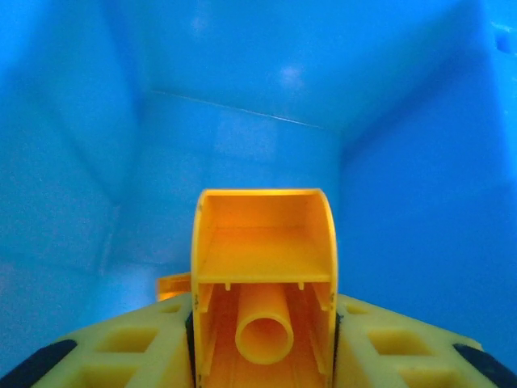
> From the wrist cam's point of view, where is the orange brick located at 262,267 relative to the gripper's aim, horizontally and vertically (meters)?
I'd say 0.000 m to the left and 0.024 m up.
